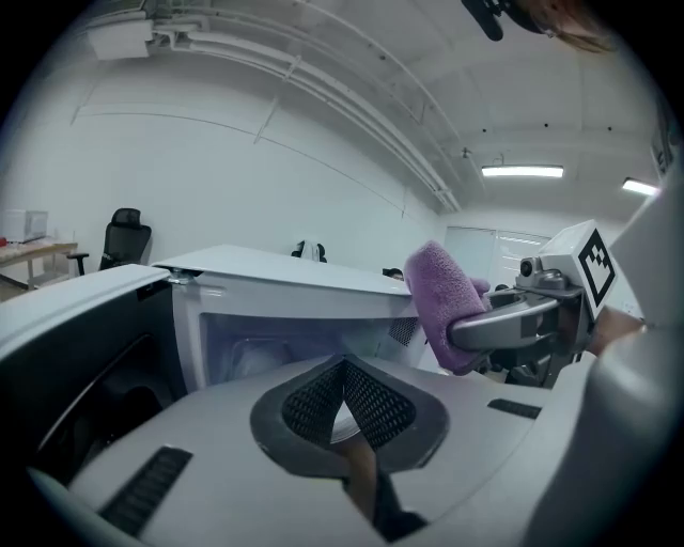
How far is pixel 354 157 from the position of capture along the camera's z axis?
1986mm

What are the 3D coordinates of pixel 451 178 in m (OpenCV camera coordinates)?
(2.387, -2.108, 2.791)

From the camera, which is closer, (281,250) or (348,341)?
(348,341)

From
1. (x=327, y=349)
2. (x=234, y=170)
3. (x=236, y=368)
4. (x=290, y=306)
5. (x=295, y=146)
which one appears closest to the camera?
(x=290, y=306)

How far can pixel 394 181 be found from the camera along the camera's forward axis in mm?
2472

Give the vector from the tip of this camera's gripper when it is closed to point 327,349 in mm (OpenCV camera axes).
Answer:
(-42, 132, 272)

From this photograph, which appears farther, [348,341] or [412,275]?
[348,341]

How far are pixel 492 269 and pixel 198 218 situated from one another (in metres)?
4.383

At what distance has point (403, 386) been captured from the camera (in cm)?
6.1

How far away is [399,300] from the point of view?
182 mm

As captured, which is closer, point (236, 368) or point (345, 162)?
point (236, 368)

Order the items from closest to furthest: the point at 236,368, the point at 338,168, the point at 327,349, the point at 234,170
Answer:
the point at 236,368, the point at 327,349, the point at 234,170, the point at 338,168

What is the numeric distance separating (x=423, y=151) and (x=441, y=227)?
1690 mm

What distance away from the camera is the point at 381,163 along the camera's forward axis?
2257mm

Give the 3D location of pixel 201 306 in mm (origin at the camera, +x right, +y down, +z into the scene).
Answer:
(-93, 20, 87)

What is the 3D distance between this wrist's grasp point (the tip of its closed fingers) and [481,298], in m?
0.141

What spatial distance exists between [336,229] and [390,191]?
1267 mm

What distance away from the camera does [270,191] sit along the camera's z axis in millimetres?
1532

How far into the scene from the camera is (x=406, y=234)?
9.207 feet

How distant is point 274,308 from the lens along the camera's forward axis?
0.114 m

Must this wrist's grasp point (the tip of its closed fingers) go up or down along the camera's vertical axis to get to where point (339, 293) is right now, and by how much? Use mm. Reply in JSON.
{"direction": "up", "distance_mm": 38}

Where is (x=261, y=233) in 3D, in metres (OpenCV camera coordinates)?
(-0.840, -0.448, 1.567)

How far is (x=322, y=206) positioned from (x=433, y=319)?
198.5 centimetres

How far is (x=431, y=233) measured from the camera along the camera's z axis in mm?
3281

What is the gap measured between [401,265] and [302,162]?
2.267 meters

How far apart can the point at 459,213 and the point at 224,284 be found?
412.6 cm

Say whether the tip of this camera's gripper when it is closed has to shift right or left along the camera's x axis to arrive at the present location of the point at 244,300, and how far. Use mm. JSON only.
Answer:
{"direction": "left", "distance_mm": 75}
